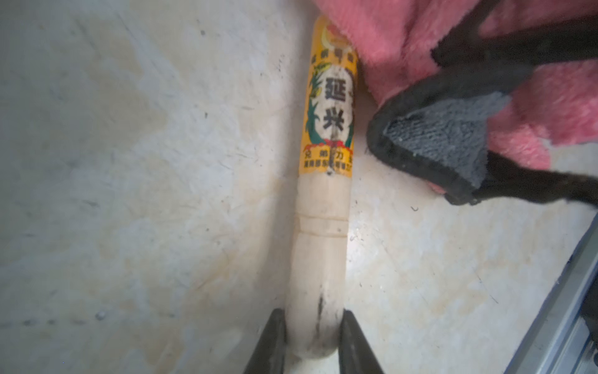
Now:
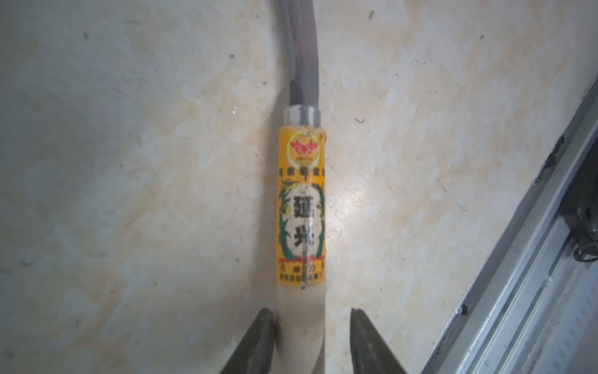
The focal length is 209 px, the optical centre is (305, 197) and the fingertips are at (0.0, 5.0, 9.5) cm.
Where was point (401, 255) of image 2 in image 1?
[437, 343]
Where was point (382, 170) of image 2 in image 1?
[428, 256]
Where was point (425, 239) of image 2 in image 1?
[459, 328]
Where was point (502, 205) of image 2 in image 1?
[530, 300]
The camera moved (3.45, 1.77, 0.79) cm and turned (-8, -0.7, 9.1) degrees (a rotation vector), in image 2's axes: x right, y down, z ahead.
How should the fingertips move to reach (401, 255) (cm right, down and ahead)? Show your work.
Same point in image 1: (437, 343)
Lens distortion: small
Corrected for the turn = (437, 343) rotated by (8, 0.7, -9.1) degrees = (448, 284)
Parallax in x = 448 - 401 = 47 px
Pixels from centre = 448 - 305 = 143 px
Depth = (focal length × move right - pixels from centre × move ahead) / parallax = (209 × 3.45 - 143 × 0.79) / 47 = (721.05 - 112.97) / 47 = 608.08 / 47 = 12.9 cm
Right of the camera ≈ 5.9 cm
Down from the camera ≈ 3.3 cm
From the fingertips = (right, down, depth) - fingertips = (5.9, 3.3, 12.9) - (0.0, 5.0, 9.5) = (5.9, -1.7, 3.4) cm
Between the fingers? no
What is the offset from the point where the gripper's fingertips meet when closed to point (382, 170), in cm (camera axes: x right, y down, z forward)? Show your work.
Same point in image 1: (428, 256)
Lens distortion: small
Corrected for the turn = (428, 256) rotated by (8, 0.7, -9.1) degrees = (434, 206)
Parallax in x = 434 - 382 = 52 px
Pixels from centre = 434 - 305 = 129 px
Depth = (focal length × move right - pixels from centre × move ahead) / parallax = (209 × 3.45 - 129 × 0.79) / 52 = (721.05 - 101.91) / 52 = 619.14 / 52 = 11.9 cm
Right of the camera = (x - centre x) × depth / focal length = (382 - 305) × 11.9 / 209 = 4.4 cm
Down from the camera = (y - centre y) × depth / focal length = (170 - 197) × 11.9 / 209 = -1.5 cm
From the fingertips = (right, down, depth) - fingertips = (4.4, -1.5, 11.9) - (0.0, 5.0, 9.5) = (4.4, -6.5, 2.4) cm
Between the fingers? no
